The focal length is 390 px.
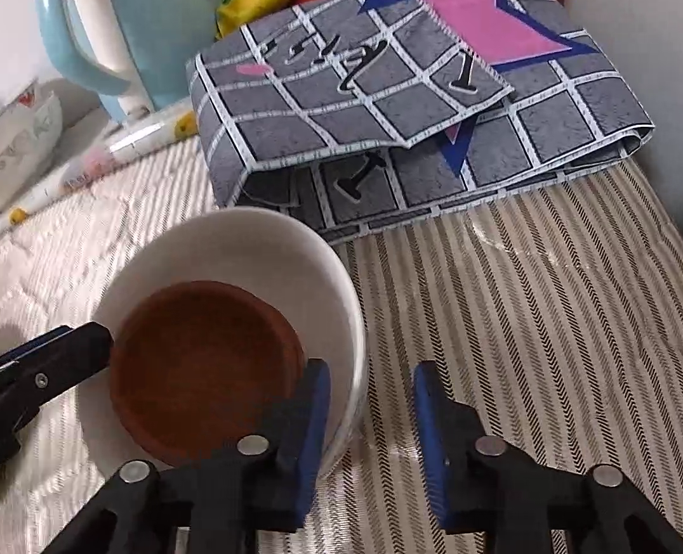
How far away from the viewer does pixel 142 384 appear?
0.123 m

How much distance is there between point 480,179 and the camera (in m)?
0.197

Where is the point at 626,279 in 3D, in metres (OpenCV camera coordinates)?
(0.141, 0.002, 0.158)

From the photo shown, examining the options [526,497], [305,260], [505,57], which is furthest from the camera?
[505,57]

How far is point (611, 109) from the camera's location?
0.158 meters

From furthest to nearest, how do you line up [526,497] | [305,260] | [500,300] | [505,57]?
1. [505,57]
2. [500,300]
3. [305,260]
4. [526,497]

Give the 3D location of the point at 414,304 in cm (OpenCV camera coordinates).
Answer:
(3.4, 1.3, 17.9)

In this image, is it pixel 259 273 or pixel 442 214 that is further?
pixel 442 214

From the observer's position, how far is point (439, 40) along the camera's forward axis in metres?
0.200

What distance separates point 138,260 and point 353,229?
10.8cm

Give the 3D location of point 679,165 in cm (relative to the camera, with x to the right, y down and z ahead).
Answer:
(31.1, -10.5, 25.0)

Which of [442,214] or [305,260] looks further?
[442,214]

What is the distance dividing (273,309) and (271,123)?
3.71 inches

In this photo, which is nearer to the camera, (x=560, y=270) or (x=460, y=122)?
(x=560, y=270)

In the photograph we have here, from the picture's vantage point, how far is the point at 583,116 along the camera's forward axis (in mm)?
168

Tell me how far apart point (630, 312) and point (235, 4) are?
383 millimetres

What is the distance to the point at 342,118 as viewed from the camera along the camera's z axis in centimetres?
19.4

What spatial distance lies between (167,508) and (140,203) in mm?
264

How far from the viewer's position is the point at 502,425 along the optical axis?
0.465 ft

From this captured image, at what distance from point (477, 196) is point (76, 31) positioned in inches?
13.70

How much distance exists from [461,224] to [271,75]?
0.485 feet

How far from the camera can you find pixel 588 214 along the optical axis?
0.585ft

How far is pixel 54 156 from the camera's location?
0.377 meters
